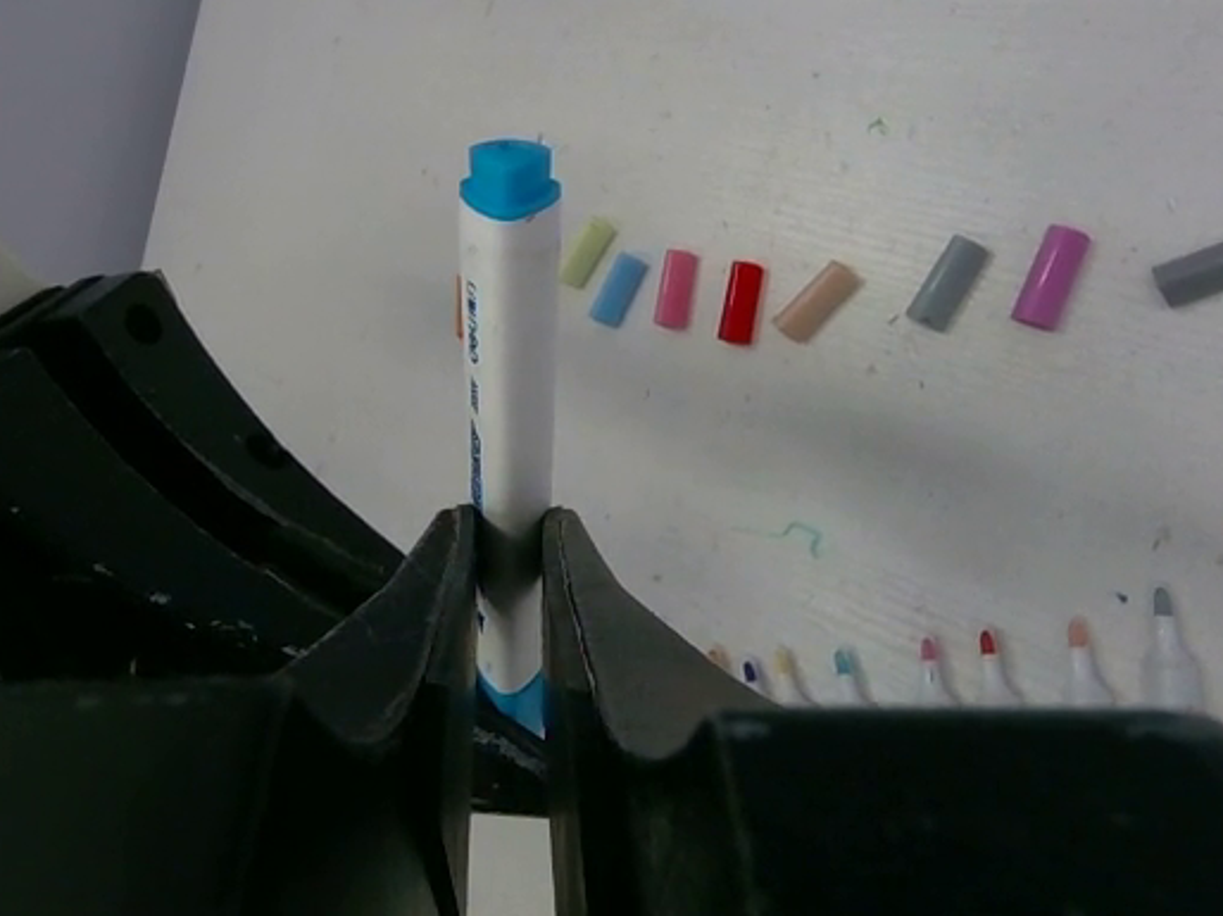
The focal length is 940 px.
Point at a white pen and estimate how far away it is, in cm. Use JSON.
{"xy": [510, 193], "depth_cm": 12.2}
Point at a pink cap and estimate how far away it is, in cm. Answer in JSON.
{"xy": [679, 270], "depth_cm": 37.3}
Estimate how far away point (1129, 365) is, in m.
0.272
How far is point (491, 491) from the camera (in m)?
0.137
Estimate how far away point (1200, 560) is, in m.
0.257
